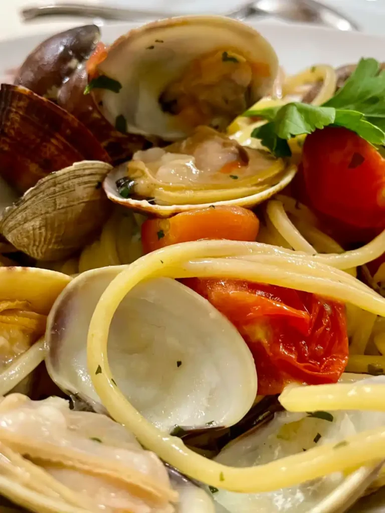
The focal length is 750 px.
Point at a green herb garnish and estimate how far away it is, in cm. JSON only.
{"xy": [103, 84], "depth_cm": 15.5}
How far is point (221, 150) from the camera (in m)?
0.157
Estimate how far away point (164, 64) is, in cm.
15.7
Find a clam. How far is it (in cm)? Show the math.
Pixel: (155, 352)
Opposite edges: (50, 312), (255, 392)
Size in the image = √((255 − 50)² + (392 − 312)²) = 220 px
Actual size ≈ 3.9 cm
Distance = focal length × actual size ÷ size in the image = 750 × 3.9 ÷ 220 = 13.3 cm
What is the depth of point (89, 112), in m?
0.159
